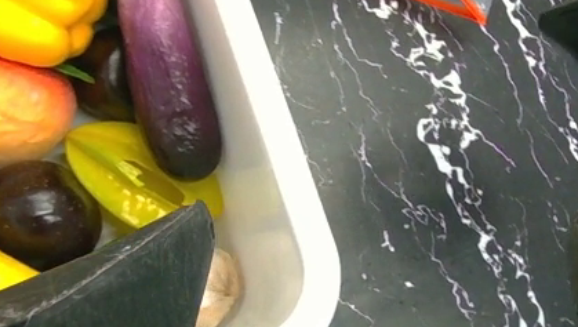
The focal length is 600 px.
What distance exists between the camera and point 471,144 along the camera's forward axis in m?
0.471

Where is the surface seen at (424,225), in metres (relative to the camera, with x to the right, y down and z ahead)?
(0.103, 0.047, 0.443)

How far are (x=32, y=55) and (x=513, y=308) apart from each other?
0.362 metres

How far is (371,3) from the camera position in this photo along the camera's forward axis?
49.1 cm

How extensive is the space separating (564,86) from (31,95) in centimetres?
42.2

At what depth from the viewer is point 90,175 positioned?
360 millimetres

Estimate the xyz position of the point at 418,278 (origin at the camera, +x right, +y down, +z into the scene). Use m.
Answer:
(0.096, 0.084, 0.430)

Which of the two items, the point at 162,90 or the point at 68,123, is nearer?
the point at 162,90

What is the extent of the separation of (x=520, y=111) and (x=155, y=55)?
0.313 metres

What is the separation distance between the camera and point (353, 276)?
1.383ft

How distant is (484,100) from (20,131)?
341mm

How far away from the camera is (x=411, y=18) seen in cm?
49.5

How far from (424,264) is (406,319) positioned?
0.042 meters

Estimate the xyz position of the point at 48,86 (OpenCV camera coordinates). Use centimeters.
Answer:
(-12.8, -4.2, 35.0)

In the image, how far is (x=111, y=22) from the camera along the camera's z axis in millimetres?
374

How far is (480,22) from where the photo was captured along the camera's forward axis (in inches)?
19.07

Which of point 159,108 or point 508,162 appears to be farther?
point 508,162

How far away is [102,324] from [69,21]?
0.263 metres

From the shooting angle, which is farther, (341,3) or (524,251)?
(341,3)

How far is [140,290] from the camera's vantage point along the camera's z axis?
0.116 metres

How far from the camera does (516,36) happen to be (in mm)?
514

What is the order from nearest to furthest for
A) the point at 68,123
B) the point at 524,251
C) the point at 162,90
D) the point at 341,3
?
the point at 162,90, the point at 68,123, the point at 524,251, the point at 341,3

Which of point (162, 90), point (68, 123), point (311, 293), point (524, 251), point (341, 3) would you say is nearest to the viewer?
point (311, 293)
